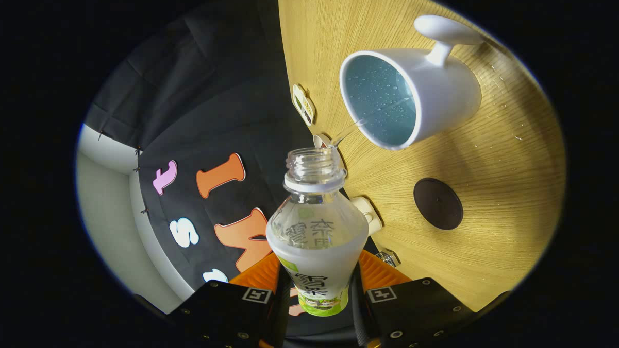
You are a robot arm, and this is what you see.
(1) Tell me whether the bottle at [316, 228] is closer to the camera than the spot at [203, 140]. (yes/no)
Solution: Yes.
(2) What distance is the white cup at [430, 97] from the camera at?
Solution: 6.3 cm.
(3) Depth ordering question: the spot at [203, 248] in front of the spot at [187, 162] relative to the camera? (yes/no)
Solution: Yes.
(4) Compute the depth of the spot at [275, 102] in camera coordinates.
Solution: 87.1 cm.
(5) the camera and the spot at [286, 183] more than 16 cm apart? (yes/no)
Solution: No.
(6) Is the gap between the camera and the spot at [353, 184] smaller than 28 cm? (yes/no)
Solution: No.
(7) Find the depth of the spot at [274, 116].
Solution: 85.3 cm.
(8) In three-dimensional space, how far apart are the white cup at [430, 97] and the spot at [286, 183]?
Solution: 9.4 cm.
